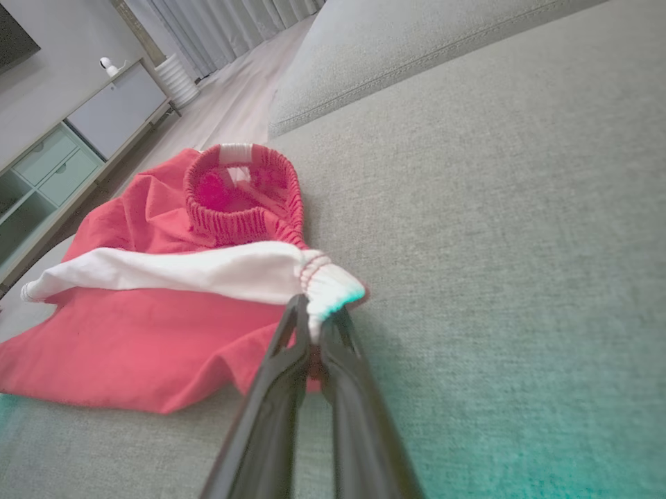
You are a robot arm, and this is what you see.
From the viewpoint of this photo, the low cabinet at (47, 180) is 71.2 inches away.
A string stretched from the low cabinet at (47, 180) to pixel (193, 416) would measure 90.9 inches.
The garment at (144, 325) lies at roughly 6.9 inches from the camera.
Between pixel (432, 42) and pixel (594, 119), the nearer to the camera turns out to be pixel (594, 119).
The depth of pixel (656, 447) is 3.0 inches.
